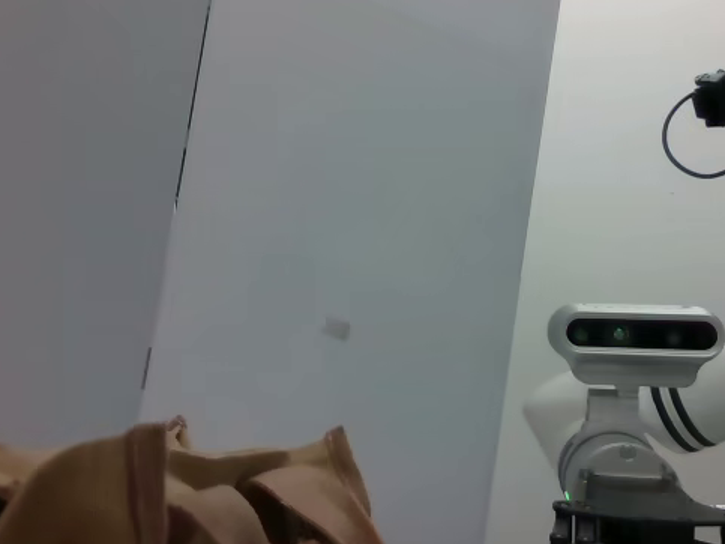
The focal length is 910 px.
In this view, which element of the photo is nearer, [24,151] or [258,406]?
[24,151]

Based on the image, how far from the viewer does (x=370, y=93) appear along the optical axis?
0.862 metres

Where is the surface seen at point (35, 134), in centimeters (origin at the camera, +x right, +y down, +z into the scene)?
(-24.3, -10.3, 68.4)

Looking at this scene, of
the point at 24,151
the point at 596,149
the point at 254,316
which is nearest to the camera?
the point at 24,151

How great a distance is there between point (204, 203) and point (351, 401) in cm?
23.2

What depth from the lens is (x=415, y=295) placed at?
35.07 inches

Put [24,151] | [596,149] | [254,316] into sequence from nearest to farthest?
[24,151] < [254,316] < [596,149]

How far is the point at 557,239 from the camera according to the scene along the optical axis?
173.5 centimetres

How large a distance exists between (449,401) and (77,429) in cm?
35.4

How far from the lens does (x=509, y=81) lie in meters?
0.934

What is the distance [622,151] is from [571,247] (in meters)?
0.202

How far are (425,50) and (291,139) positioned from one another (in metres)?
0.168

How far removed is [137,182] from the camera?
2.626ft

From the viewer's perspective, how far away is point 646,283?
1.659 meters

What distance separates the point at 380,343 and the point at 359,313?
1.46 inches

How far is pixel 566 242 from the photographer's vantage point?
172.6 cm

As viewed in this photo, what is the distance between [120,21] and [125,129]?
89 mm

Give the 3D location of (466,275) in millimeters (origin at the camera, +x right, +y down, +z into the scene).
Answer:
(104, 4, 916)

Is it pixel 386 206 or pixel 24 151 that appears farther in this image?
pixel 386 206

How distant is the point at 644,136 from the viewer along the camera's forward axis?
66.92 inches

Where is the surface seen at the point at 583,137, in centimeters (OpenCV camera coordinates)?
(42.1, -25.7, 174.4)

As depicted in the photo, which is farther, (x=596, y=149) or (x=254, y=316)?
(x=596, y=149)

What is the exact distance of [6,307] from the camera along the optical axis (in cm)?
68.0
